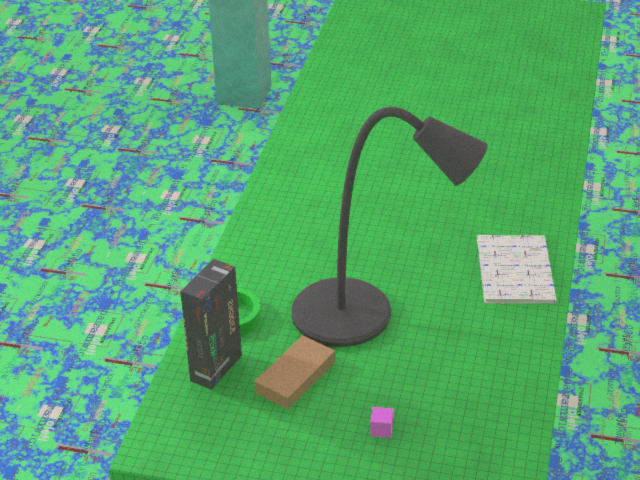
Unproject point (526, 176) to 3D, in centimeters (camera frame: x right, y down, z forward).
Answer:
(38.4, -11.8, 235.4)

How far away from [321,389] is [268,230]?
409 mm

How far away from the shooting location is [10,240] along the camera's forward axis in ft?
12.150

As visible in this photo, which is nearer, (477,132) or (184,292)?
(184,292)

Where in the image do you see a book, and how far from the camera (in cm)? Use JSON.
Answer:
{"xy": [515, 269], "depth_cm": 212.6}

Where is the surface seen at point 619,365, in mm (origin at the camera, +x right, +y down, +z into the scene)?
(769, 322, 3247)

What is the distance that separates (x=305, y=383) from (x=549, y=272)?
0.485 metres

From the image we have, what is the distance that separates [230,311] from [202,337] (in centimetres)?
6.6

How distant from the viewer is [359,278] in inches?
83.82

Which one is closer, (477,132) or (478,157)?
(478,157)

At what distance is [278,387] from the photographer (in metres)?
1.892

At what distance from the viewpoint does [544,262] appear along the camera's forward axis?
2139 mm

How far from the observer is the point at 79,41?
4634 mm

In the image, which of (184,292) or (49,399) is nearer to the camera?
(184,292)

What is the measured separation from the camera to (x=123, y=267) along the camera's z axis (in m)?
3.596

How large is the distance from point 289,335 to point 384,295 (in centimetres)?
17.3

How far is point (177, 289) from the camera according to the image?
3.515 m

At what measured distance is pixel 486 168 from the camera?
2.377m
